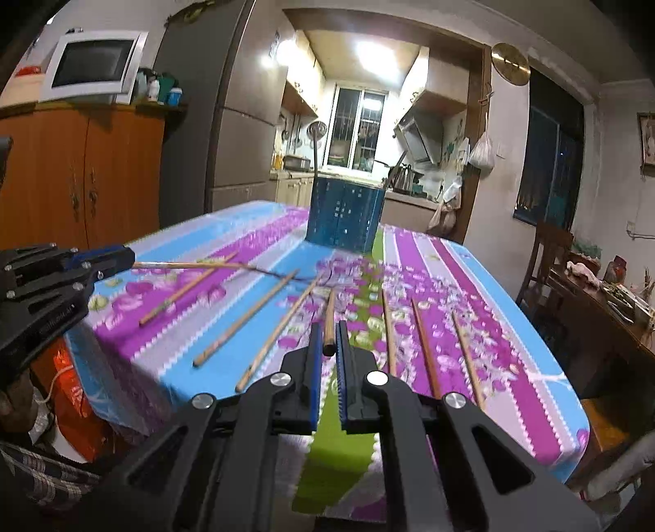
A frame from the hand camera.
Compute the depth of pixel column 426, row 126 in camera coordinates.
Pixel column 426, row 126 sits about 205.6 centimeters away.

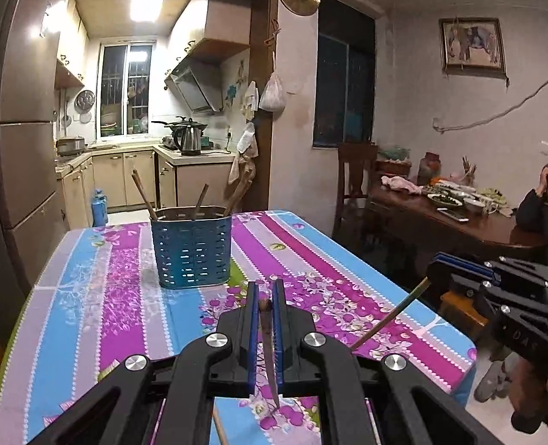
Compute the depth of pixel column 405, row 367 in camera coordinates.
Pixel column 405, row 367 sits about 6.2 centimeters away.

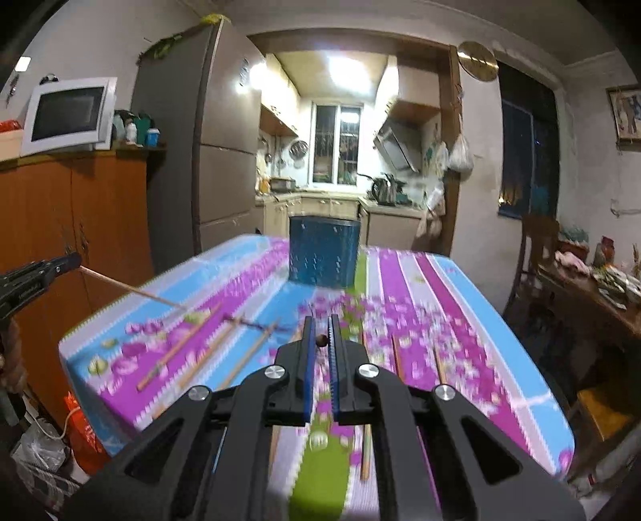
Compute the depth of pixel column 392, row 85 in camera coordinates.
Pixel column 392, row 85 sits about 164.6 centimeters away.

